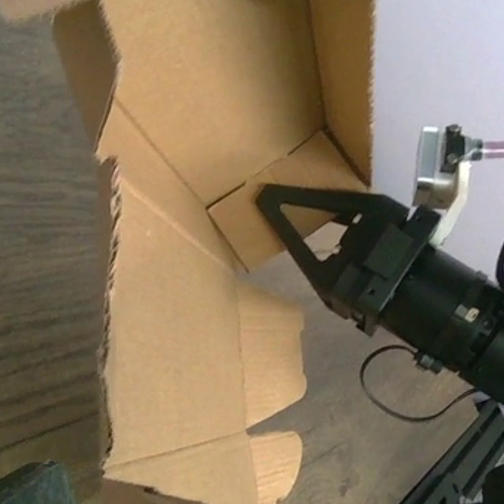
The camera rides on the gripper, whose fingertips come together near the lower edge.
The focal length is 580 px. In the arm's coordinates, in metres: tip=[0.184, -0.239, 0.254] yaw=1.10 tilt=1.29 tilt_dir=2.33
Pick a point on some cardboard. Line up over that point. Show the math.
Cardboard: at (215, 42)
Spot straight below the gripper: left of the picture
Gap right in the picture ≈ -0.017 m (measured in the arm's xy plane; from this camera angle, the point appears right of the landing spot)
Gap up in the picture ≈ 0.188 m
Picture right, in the arm's axes = (cos(yaw), sin(yaw)) = (cos(1.10), sin(1.10)) = (0.454, 0.891)
Picture up, in the arm's axes = (-sin(yaw), cos(yaw)) = (-0.891, 0.454)
Move = gap right · picture right + gap up · picture up = -0.017 · (0.454, 0.891) + 0.188 · (-0.891, 0.454) = (-0.175, 0.070) m
Goal = tip + move = (0.184, -0.239) + (-0.175, 0.070) = (0.009, -0.169) m
Distance to move = √((-0.175)² + 0.070²) = 0.188 m
Lined up already (within 0.02 m)? 0.188 ≥ 0.02, so no
